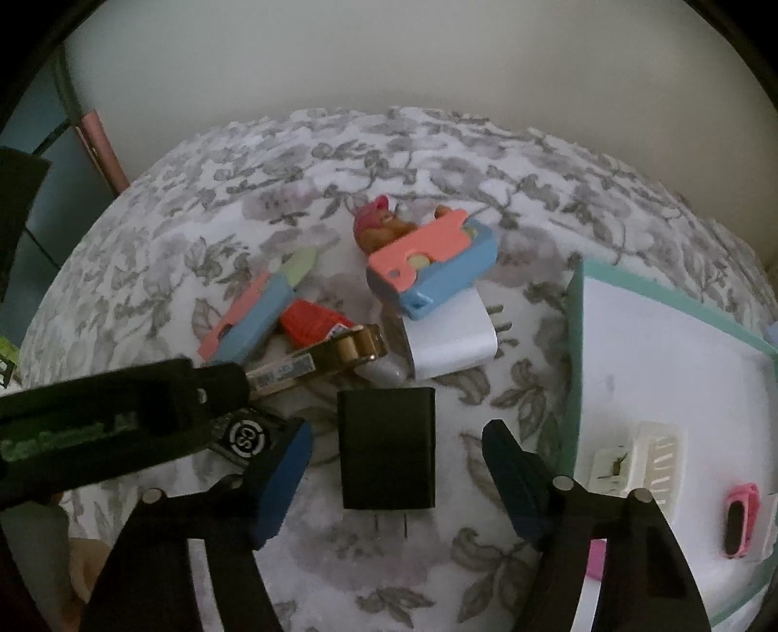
**Measuring x from the photo's centre, increasing to the right, is the teal tray at pixel column 575, row 341's horizontal error positive or negative?**
Positive

**If I push the teal tray at pixel column 575, row 341 from its right side, will it move away from the centre or toward the centre of the photo?**
Toward the centre

